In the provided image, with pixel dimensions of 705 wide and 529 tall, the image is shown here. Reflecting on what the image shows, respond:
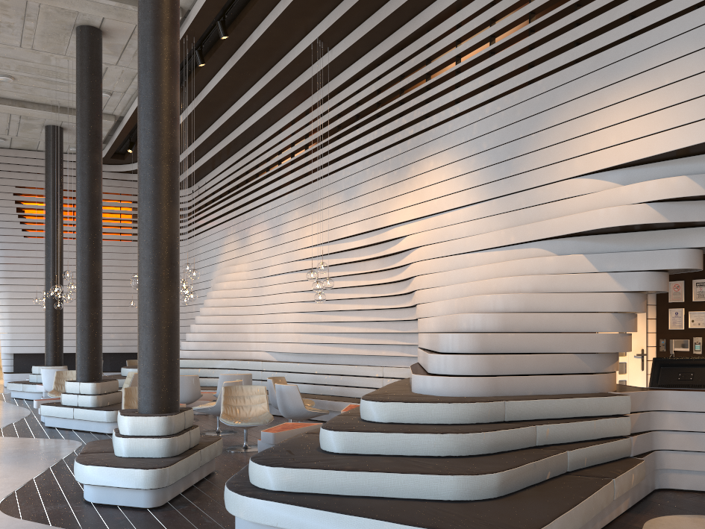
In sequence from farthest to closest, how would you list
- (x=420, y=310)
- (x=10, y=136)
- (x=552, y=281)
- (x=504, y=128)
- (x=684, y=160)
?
(x=10, y=136) → (x=420, y=310) → (x=504, y=128) → (x=552, y=281) → (x=684, y=160)

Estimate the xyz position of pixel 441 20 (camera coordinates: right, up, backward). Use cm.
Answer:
(107, 294, -836)

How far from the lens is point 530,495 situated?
4.18 m

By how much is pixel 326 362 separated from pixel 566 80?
20.9ft

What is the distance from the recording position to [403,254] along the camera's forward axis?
883 centimetres

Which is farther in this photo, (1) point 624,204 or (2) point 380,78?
(2) point 380,78

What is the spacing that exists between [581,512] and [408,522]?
1.22 meters

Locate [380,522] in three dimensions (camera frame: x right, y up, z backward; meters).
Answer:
(0.16, -1.47, -3.63)

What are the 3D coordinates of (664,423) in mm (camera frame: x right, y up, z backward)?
(2836, -1443, -5913)

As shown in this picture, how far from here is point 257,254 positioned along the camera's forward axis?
13.1 m

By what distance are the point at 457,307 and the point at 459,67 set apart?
2932mm

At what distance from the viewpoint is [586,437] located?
17.2ft

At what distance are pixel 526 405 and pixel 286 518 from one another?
2199mm

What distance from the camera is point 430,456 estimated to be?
4.55 metres

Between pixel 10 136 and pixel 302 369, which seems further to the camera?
pixel 10 136

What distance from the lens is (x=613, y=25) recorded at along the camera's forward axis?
6101mm

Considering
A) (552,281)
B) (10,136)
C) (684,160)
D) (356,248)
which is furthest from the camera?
(10,136)

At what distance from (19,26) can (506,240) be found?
8.03 m

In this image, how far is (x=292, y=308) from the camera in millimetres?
11666

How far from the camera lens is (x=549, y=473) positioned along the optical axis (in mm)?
4631

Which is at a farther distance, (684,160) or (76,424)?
(76,424)

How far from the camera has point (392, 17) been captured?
341 inches

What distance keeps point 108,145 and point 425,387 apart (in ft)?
43.9
